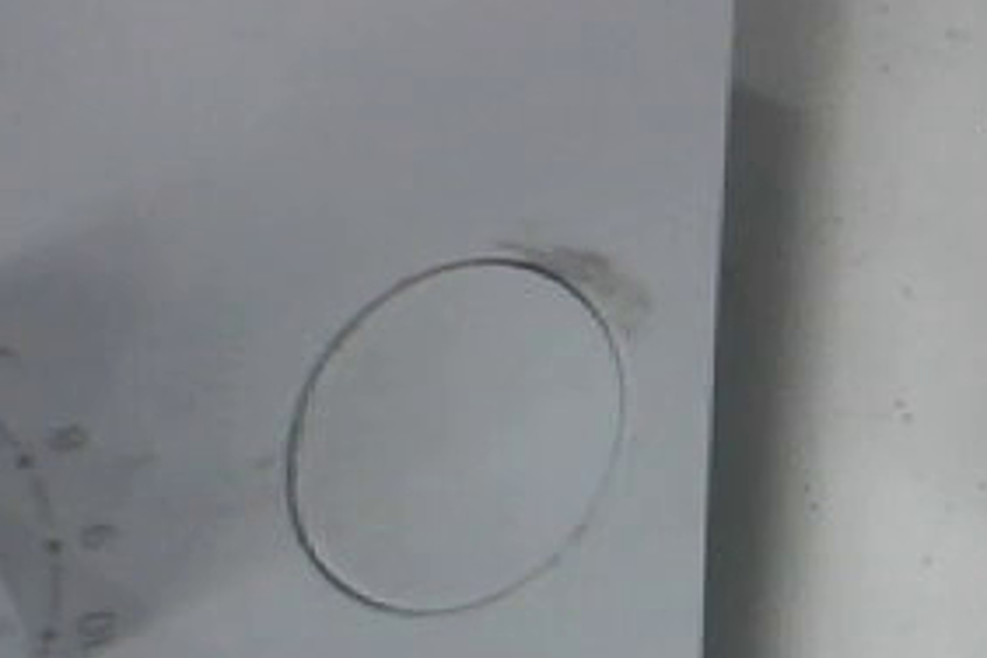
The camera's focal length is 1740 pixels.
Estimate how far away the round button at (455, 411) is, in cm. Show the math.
True size: about 3.5 cm
Edge pixels: (455, 260), (455, 614)
Size in pixels = 614 - 260 = 354 px
Distance = focal length * true size / size in pixels = 1740 * 3.5 / 354 = 17.2 cm
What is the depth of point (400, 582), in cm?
16.7
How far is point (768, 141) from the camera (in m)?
0.19
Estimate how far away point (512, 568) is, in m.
0.17
